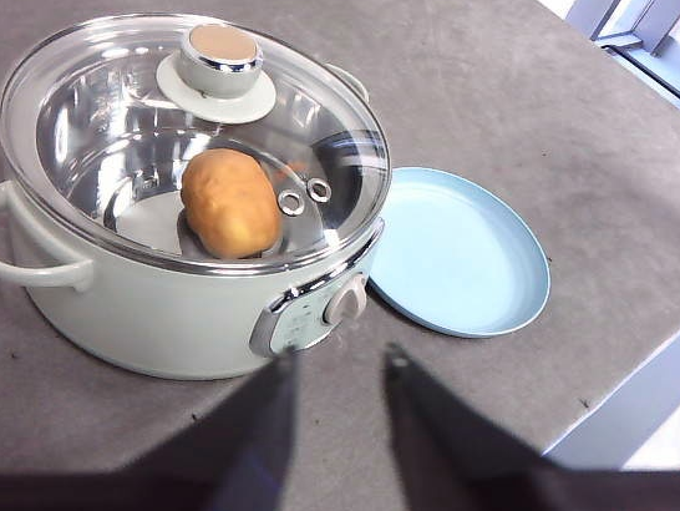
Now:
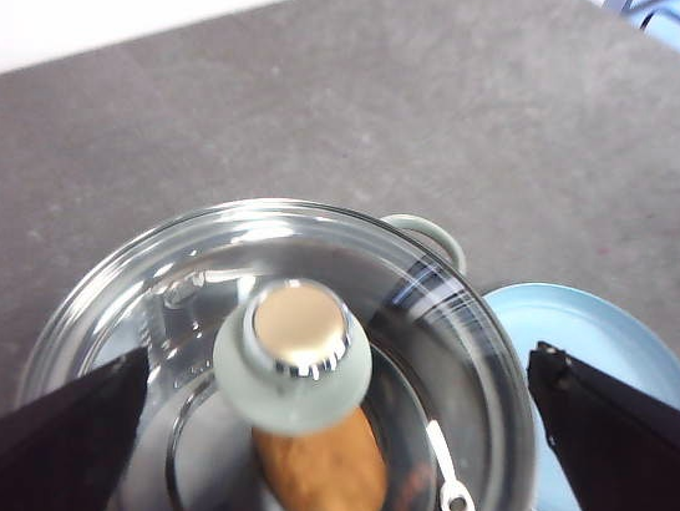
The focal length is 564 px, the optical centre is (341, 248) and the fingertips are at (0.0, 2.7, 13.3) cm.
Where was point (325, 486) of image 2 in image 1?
[231, 205]
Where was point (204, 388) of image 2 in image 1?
[150, 169]
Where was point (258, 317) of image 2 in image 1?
[193, 34]
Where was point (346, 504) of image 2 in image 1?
[246, 221]
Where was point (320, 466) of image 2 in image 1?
[229, 192]
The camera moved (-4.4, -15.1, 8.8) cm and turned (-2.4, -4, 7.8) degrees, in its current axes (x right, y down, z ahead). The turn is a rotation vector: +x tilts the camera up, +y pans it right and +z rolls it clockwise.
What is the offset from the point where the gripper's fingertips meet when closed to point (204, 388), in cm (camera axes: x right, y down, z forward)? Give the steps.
In image 1: (150, 169)
Lens distortion: small
With the camera's turn undone = (150, 169) rotated by (2.4, 4, -7.8) degrees = (182, 170)
Parallax in y = 170 − 388 = -218 px
Pixels from centre = 170 − 248 = -78 px
Depth = (focal length × move down − pixels from centre × move ahead) ÷ parallax = (564 × (-15.1) − (-78) × 8.8) ÷ (-218) = (-8516.4 − (-686.4)) ÷ (-218) = -7830 ÷ (-218) = 35.9 cm
Right of the camera = (x − centre x) × depth ÷ focal length = (204 − 341) × 35.9 ÷ 564 = -8.7 cm
Down from the camera = (y − centre y) × depth ÷ focal length = (388 − 248) × 35.9 ÷ 564 = 8.9 cm
From the fingertips = (right, down, depth) − fingertips = (-8.7, 8.9, 35.9) − (0.0, 2.7, 13.3) = (-8.7, 6.2, 22.6) cm
Between the fingers? no
